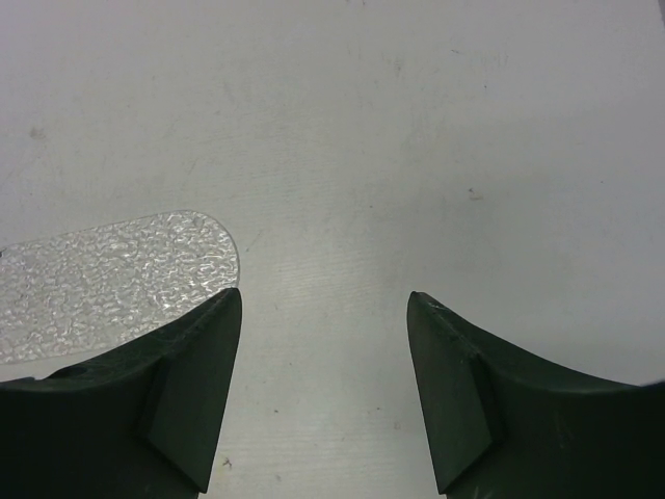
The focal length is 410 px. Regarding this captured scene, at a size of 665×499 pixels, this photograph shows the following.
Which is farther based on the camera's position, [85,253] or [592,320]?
[85,253]

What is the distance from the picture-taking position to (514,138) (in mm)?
356

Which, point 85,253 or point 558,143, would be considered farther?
point 85,253

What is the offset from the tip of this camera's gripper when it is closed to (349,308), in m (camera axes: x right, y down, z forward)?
(0.019, 0.033, 0.203)

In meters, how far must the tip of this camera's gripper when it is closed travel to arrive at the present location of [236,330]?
0.03

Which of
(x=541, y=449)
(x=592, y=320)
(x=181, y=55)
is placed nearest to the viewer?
(x=541, y=449)

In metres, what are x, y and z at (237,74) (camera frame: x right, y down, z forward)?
(-0.093, -0.173, 0.406)

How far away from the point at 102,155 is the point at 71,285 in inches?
5.25

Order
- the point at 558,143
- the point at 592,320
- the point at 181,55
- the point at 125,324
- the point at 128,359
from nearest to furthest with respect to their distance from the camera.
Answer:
the point at 128,359 < the point at 592,320 < the point at 558,143 < the point at 125,324 < the point at 181,55

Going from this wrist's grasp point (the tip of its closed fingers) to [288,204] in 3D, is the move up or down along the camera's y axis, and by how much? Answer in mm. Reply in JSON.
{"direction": "up", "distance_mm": 59}

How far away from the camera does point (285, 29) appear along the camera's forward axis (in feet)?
1.33

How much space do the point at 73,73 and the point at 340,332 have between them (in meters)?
0.40

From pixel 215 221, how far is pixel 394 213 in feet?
0.54

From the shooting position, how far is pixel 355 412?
1.107 ft

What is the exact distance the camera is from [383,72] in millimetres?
384

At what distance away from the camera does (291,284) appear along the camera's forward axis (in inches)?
14.30

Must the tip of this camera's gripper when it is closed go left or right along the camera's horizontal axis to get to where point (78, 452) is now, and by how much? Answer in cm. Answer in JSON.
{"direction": "left", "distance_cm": 3.2}

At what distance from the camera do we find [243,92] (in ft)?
1.32

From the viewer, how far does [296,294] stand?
1.183ft

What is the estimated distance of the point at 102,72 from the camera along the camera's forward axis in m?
0.43

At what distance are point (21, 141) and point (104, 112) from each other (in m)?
0.10

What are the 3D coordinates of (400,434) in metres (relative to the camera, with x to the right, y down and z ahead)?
(0.057, 0.151, 0.330)

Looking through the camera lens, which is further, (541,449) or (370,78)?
(370,78)

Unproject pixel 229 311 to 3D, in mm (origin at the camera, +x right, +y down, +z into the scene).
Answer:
(-33, 21, 134)

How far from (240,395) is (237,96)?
28.2 centimetres

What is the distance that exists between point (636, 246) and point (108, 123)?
0.50 metres

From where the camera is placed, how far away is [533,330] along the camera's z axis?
0.33 m
